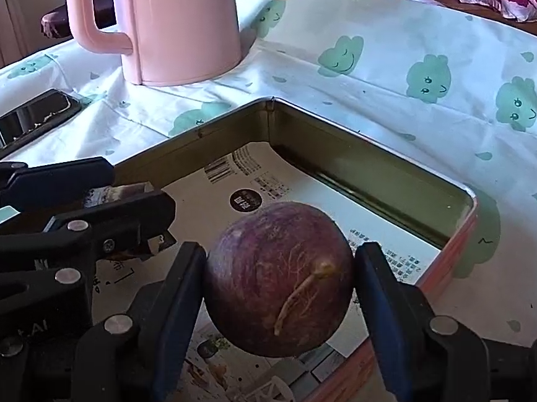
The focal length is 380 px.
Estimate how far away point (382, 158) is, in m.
0.197
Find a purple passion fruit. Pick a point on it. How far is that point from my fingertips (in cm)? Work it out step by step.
Where the fingertips would meet: at (280, 258), depth ≈ 12.9 cm
Purple passion fruit: at (279, 277), depth ≈ 9.5 cm
Forward = object depth - fingertip depth = 9.5 - 12.9 = -3.4 cm
Right of the fingertips ≈ -0.1 cm
Down from the fingertips ≈ -0.4 cm
Total distance = sqrt(forward^2 + right^2 + down^2) = sqrt((-3.4)^2 + (-0.1)^2 + (-0.4)^2) = 3.4 cm
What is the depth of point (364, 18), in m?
0.392
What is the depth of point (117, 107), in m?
0.337
